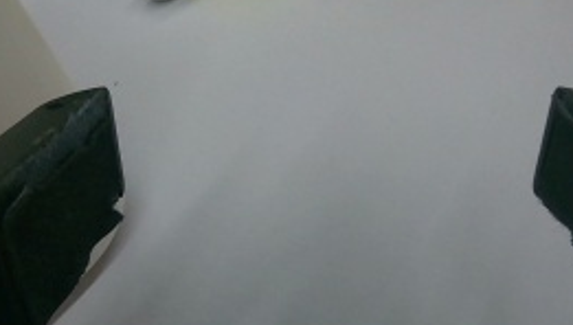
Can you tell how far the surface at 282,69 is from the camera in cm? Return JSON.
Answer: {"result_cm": 21}
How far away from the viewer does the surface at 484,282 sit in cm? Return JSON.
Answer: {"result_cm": 13}
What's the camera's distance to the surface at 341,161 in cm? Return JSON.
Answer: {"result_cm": 17}
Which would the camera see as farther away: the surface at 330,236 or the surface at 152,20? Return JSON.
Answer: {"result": "surface at 152,20"}
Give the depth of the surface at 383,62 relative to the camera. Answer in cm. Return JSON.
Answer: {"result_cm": 20}
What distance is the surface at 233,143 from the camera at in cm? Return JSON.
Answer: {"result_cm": 19}
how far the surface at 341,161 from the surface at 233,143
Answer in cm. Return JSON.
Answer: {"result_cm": 4}
